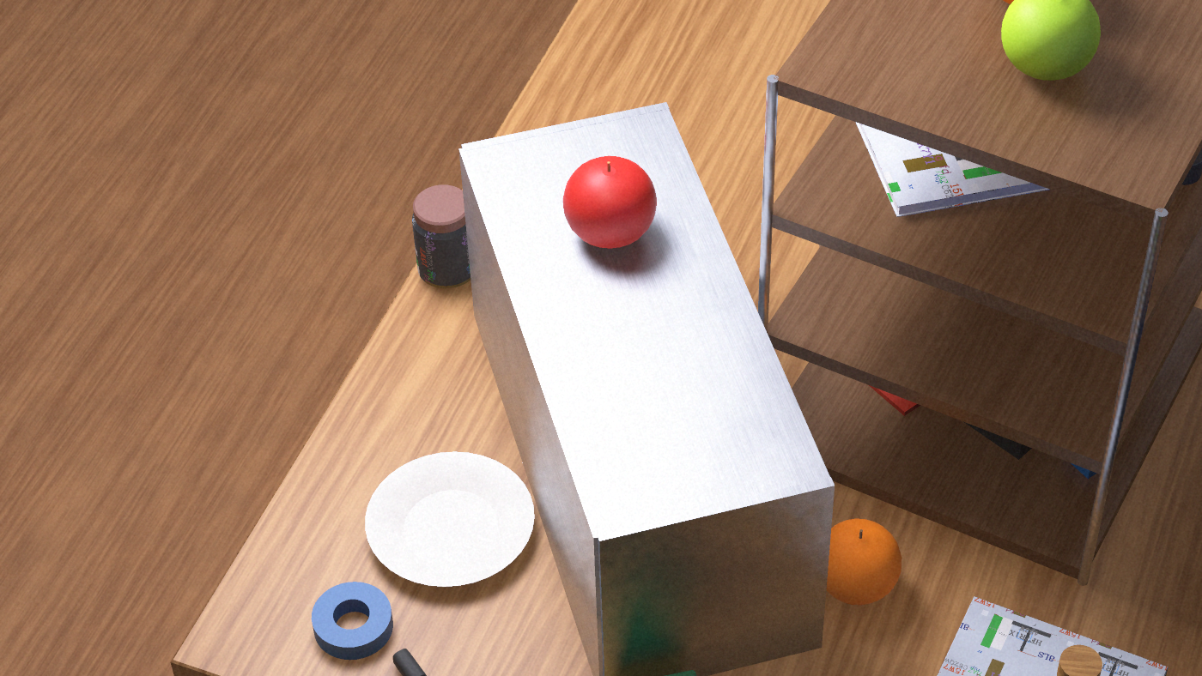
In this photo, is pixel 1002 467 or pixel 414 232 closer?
pixel 1002 467

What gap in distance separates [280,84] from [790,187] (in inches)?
63.71

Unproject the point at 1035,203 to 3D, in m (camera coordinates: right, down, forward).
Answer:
(0.361, -0.112, 2.004)

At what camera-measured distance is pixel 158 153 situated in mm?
3406

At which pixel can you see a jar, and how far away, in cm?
(441, 237), 232.5 cm

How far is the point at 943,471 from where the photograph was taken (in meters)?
2.197

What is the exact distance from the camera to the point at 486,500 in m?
2.200

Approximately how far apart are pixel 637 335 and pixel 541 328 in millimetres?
82

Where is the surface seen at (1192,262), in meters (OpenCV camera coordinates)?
(0.529, -0.067, 2.159)

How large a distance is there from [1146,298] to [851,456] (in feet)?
1.413

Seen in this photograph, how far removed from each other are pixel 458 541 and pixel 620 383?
0.268 m

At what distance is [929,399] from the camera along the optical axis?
2064 mm

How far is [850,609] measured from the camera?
2.116 metres

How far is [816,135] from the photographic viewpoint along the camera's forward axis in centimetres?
251.8

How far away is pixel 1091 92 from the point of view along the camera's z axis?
6.148 ft

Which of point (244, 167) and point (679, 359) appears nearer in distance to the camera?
point (679, 359)

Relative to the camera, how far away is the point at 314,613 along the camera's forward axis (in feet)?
6.898

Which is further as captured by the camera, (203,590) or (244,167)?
(244,167)
